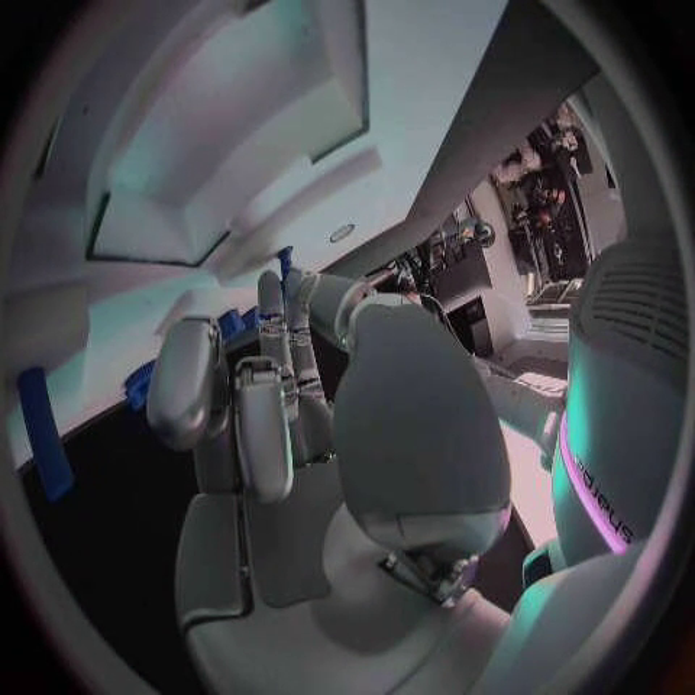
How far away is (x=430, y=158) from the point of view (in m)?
0.107

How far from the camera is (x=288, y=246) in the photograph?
0.392 feet

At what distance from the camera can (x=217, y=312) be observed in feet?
0.472

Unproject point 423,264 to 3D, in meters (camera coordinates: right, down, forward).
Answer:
(0.348, -0.286, 0.769)

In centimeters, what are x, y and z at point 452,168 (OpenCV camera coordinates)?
(10.7, -13.9, 14.2)

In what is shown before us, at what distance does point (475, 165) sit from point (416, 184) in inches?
3.86

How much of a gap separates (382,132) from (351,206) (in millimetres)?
54

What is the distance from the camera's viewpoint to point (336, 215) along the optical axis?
11.9cm

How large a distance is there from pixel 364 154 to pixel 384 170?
0.096 feet

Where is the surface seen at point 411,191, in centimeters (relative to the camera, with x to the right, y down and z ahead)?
(6.3, -11.4, 15.1)

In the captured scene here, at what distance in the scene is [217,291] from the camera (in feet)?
0.388

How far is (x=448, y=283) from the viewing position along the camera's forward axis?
1.361 metres

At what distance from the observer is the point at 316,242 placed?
0.468 feet

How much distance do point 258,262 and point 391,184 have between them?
0.339 feet

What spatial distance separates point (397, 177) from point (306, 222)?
71mm

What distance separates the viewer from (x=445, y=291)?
137.7cm

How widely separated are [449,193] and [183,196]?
0.296 meters

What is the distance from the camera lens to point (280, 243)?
4.31 inches
